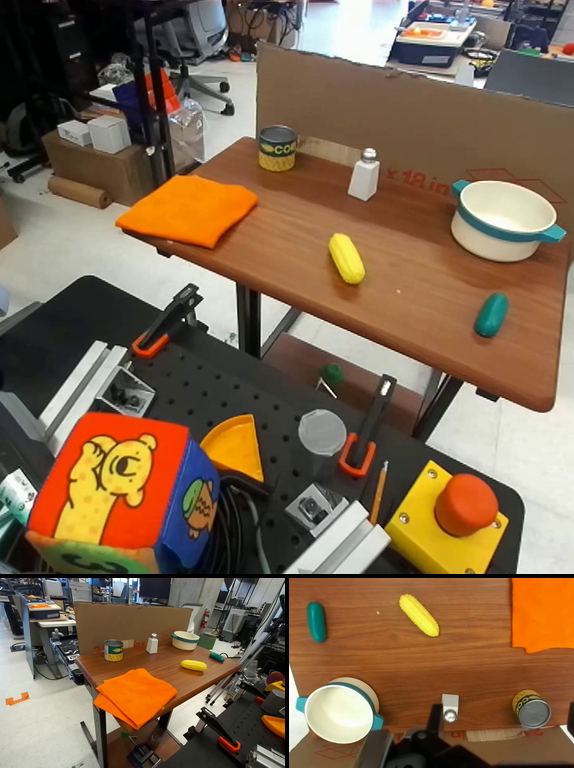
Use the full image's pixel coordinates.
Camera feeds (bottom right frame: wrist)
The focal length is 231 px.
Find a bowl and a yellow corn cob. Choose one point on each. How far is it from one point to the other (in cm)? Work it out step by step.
Bowl: at (370, 694), depth ≈ 45.1 cm
Yellow corn cob: at (419, 616), depth ≈ 40.9 cm
Offset across the image ≈ 17.6 cm
Depth offset = 45.1 - 40.9 = 4.2 cm
Distance = √(offset across the image² + depth offset²) = √(17.6² + 4.2²) = 18.1 cm
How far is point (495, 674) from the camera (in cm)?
48.4
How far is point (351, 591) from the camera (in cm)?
41.6
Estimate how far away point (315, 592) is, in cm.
41.4
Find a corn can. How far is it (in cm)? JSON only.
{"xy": [534, 713], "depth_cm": 45.8}
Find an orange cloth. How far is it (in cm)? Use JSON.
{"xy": [551, 611], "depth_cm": 43.7}
